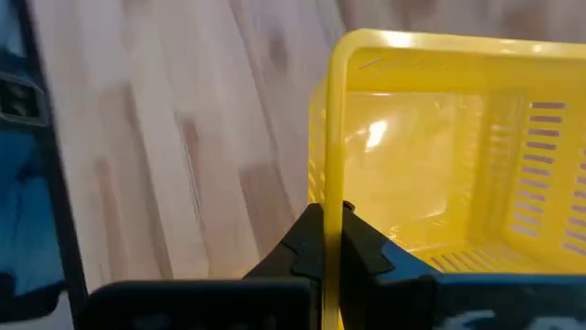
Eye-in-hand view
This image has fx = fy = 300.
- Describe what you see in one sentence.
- A yellow plastic basket with slotted sides sits on a wood-patterned surface, with dark gripper parts at the bottom and something blue with a dark edge on the left.
- Give me the range from the camera to the yellow basket at 451,164. Give it in millimeters.
- 203 millimeters
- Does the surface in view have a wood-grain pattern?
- Yes, the surface has a wood-grain pattern.
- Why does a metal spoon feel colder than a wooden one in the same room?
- Metal conducts heat away from your hand faster than wood does, so it feels colder even at the same temperature.
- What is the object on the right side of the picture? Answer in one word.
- Basket
